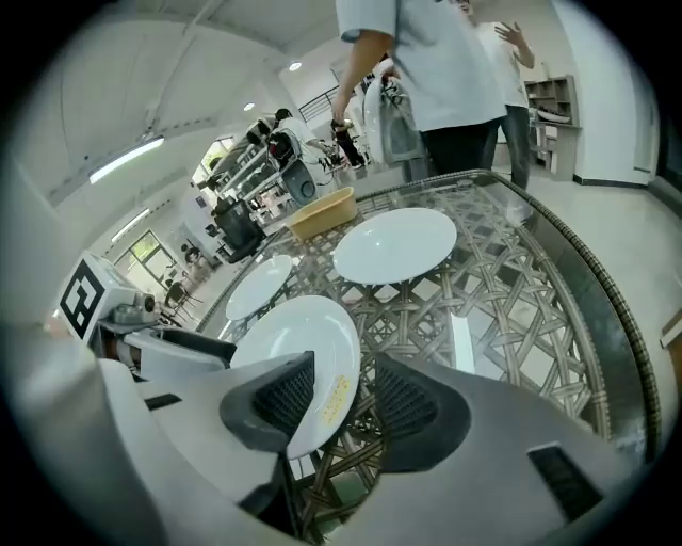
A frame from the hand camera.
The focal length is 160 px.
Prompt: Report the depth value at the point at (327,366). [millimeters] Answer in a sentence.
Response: It's 128 mm away.

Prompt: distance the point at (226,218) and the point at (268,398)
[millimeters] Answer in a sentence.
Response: I'd say 2544 mm.

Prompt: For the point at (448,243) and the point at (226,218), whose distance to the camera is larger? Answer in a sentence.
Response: My answer is the point at (226,218).

